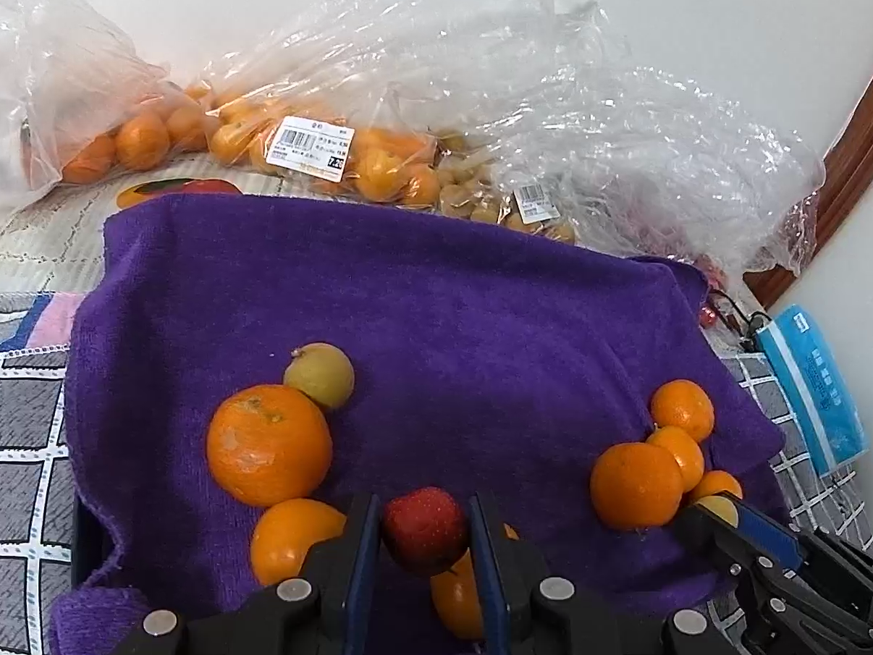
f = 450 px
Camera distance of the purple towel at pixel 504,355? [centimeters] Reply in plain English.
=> Somewhere near 22.6 centimeters.
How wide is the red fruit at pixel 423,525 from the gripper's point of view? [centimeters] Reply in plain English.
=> Approximately 2.2 centimeters.
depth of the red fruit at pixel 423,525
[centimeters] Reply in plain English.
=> Roughly 11.0 centimeters.
